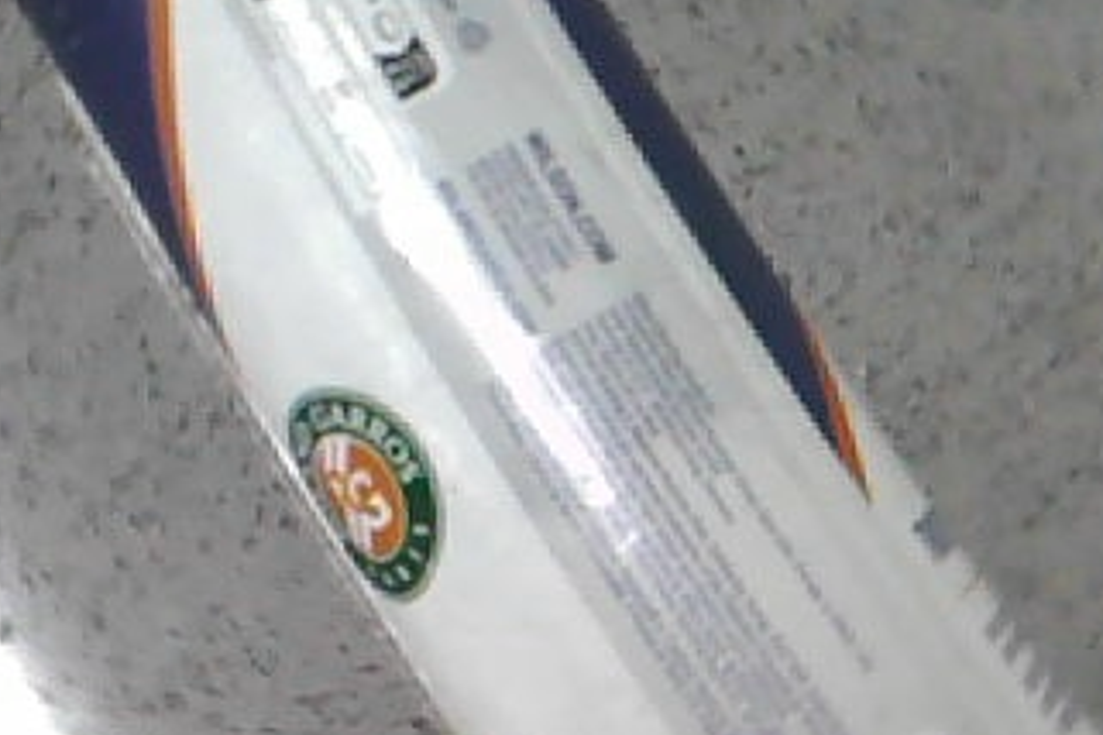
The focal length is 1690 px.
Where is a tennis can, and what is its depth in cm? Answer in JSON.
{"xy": [651, 561], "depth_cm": 20.5}
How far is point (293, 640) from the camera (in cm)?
27.6
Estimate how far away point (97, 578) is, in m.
0.275
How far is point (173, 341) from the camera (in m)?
0.281
